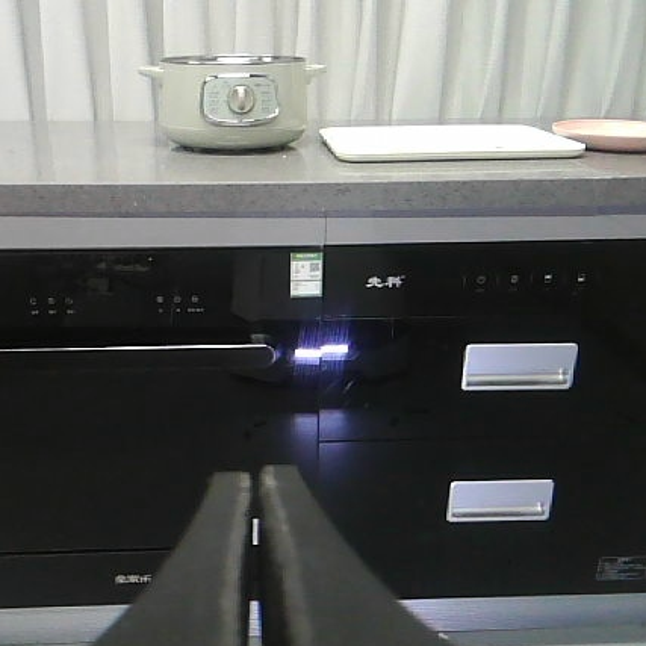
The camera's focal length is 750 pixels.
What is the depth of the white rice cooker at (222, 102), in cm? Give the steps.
Actual span ≈ 23.0 cm
Opposite edges: (159, 102), (306, 102)
Apparent span = 306 − 159 = 147 px
Distance = focal length × actual span / apparent span = 750 × 23.0 / 147 = 117.3 cm
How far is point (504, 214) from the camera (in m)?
0.974
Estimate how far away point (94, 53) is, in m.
1.523
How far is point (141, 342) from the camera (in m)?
1.064
